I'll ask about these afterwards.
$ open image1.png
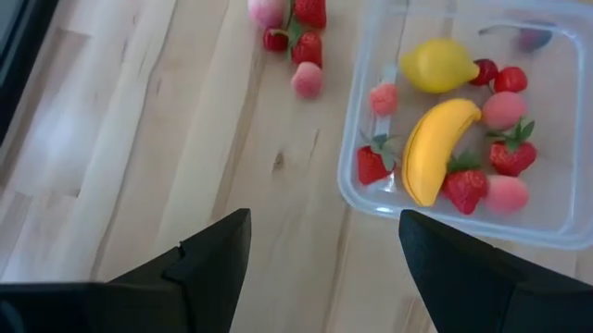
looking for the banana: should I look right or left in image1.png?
right
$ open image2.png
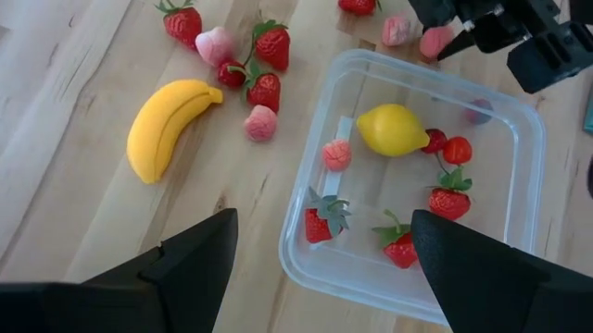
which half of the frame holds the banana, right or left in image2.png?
left
